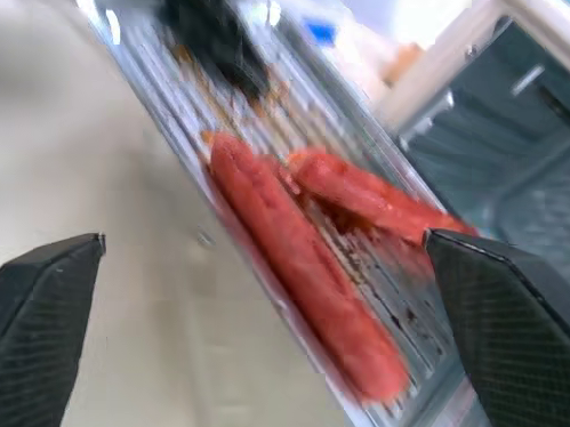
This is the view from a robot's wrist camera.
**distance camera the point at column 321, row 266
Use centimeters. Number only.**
14.0

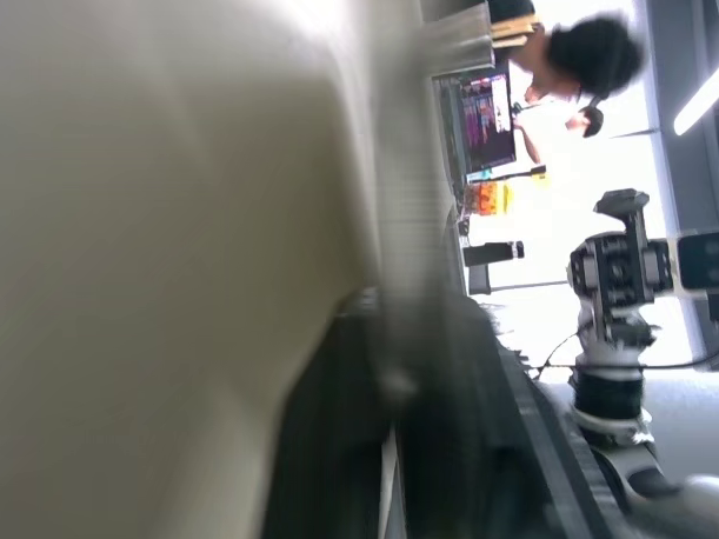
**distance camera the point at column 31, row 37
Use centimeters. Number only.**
6.5

